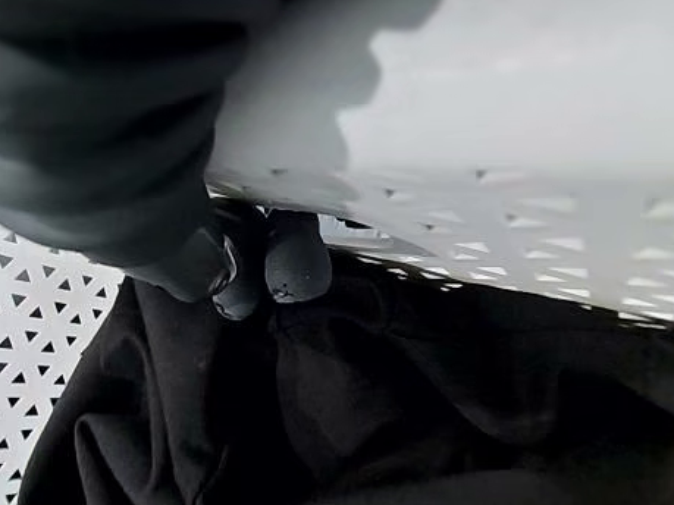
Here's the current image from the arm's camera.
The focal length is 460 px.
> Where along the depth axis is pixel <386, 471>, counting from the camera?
Depth: 11.9 cm.
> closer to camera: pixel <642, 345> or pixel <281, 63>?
That would be pixel <281, 63>.
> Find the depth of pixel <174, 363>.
11.6 cm, roughly.
